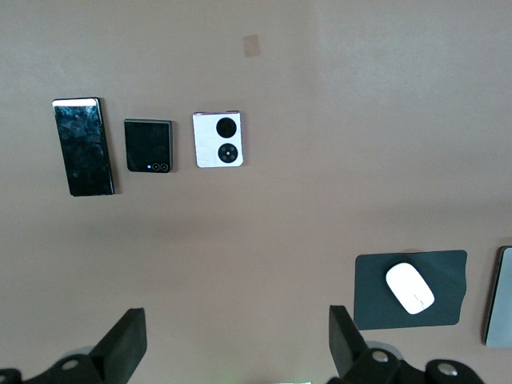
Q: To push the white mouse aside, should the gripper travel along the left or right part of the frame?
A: Right.
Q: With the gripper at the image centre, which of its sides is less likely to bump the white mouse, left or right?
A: Left.
